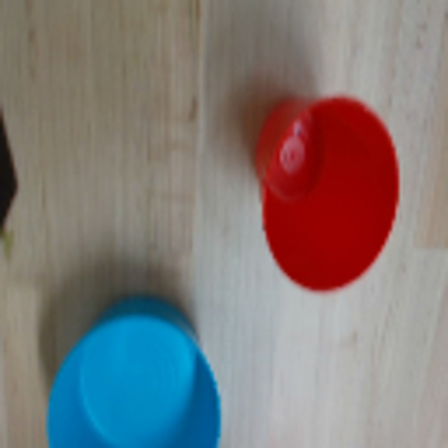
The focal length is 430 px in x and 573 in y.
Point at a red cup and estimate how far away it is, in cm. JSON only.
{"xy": [327, 169], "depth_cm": 29.5}
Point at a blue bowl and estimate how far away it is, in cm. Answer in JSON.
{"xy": [141, 379], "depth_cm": 33.6}
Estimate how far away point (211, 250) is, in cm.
32.1
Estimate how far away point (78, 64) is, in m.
0.283
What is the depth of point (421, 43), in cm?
29.9
